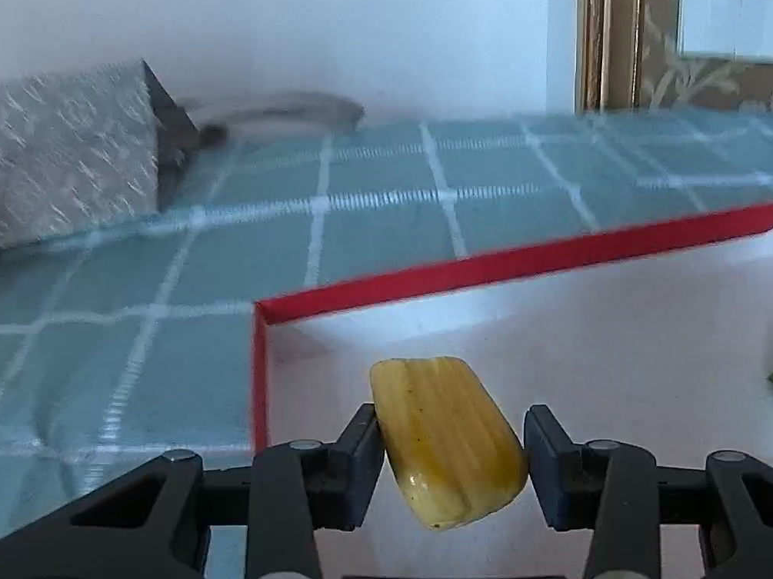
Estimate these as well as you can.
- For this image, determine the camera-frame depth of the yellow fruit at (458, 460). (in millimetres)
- Approx. 122 mm
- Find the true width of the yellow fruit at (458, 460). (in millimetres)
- Approx. 28 mm
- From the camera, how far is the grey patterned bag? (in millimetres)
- Approx. 353 mm
